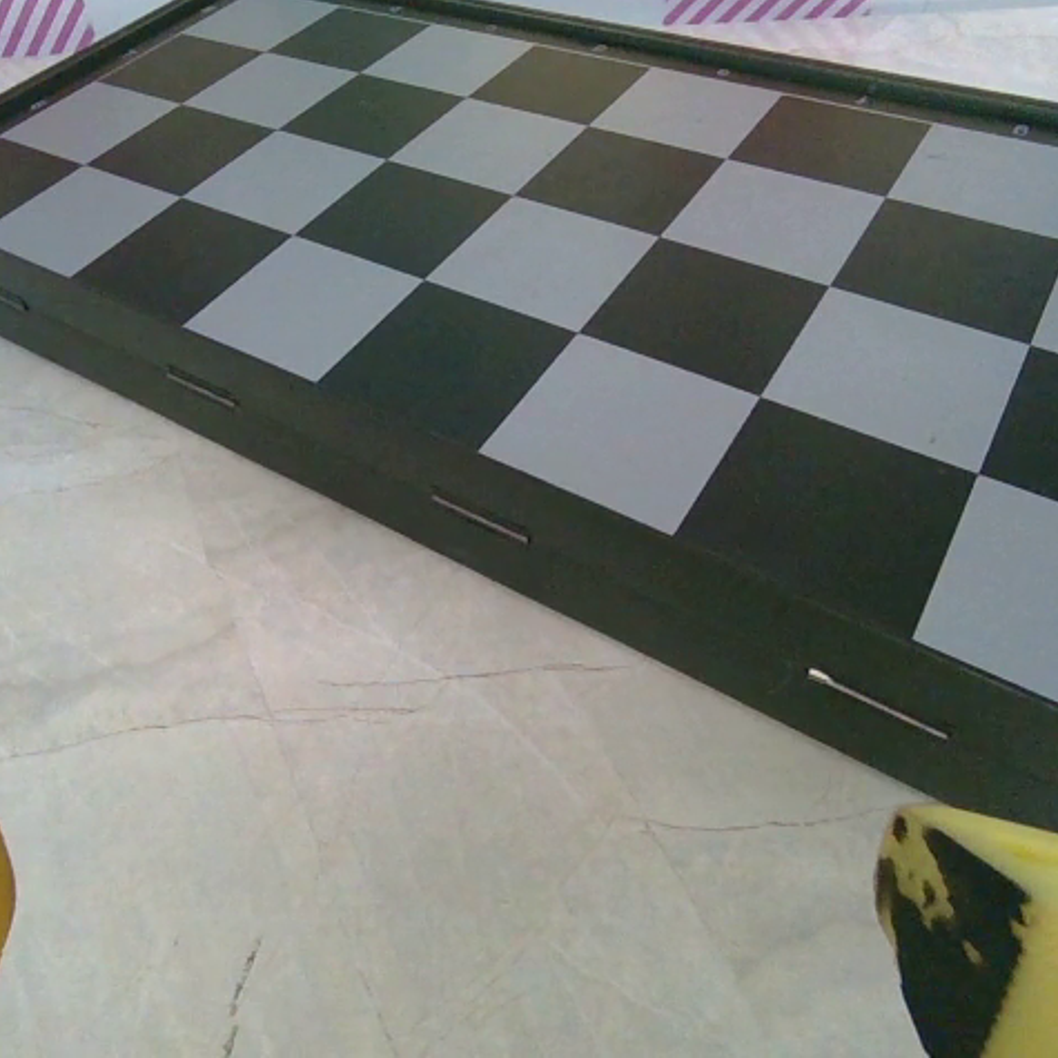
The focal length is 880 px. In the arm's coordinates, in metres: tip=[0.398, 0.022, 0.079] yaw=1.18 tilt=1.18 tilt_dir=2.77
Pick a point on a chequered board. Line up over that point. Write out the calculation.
Chequered board: at (618, 281)
Going straight down, the gripper lands at: (468, 1007)
Error right in the picture ≈ 0.039 m
Error up in the picture ≈ 0.136 m
Picture right, in the arm's axes = (cos(yaw), sin(yaw)) = (cos(1.18), sin(1.18)) = (0.381, 0.925)
Picture up, in the arm's axes = (-sin(yaw), cos(yaw)) = (-0.925, 0.381)
Move = error right × picture right + error up × picture up = 0.039 × (0.381, 0.925) + 0.136 × (-0.925, 0.381) = (-0.111, 0.088) m
Target = tip + move = (0.398, 0.022) + (-0.111, 0.088) = (0.287, 0.110) m
Length of the move = √((-0.111)² + 0.088²) = 0.142 m
Lined up before the move (within 0.02 m)? 0.142 ≥ 0.02, so no
